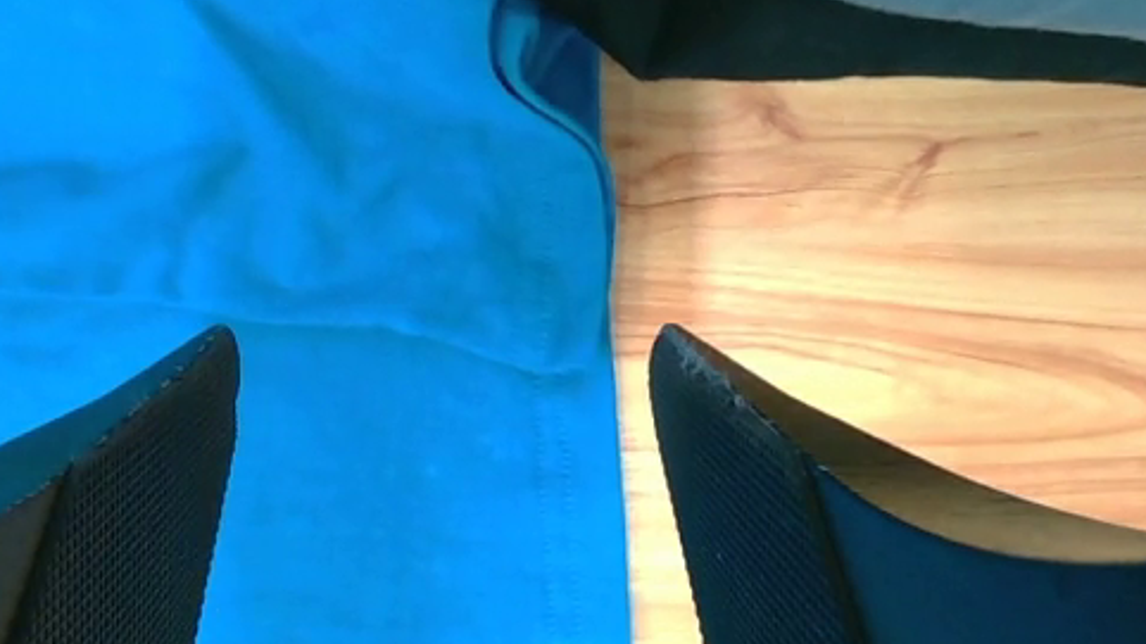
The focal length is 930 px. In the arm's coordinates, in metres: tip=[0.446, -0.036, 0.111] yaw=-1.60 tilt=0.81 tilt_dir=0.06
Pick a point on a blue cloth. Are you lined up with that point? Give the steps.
Blue cloth: at (48, 120)
Going straight down, the gripper lands at: (481, 285)
Offset right in the image ≈ -0.113 m
Offset up in the image ≈ 0.043 m
Image right, in the arm's axes = (cos(yaw), sin(yaw)) = (cos(-1.60), sin(-1.60)) = (-0.029, -1.000)
Image up, in the arm's axes = (-sin(yaw), cos(yaw)) = (1.000, -0.029)
Move = offset right * image right + offset up * image up = -0.113 * (-0.029, -1.000) + 0.043 * (1.000, -0.029) = (0.046, 0.112) m
Goal = tip + move = (0.446, -0.036) + (0.046, 0.112) = (0.492, 0.076) m
Distance to move = sqrt(0.046^2 + 0.112^2) = 0.121 m
Lined up (within 0.02 m)? 0.121 >= 0.02, so no
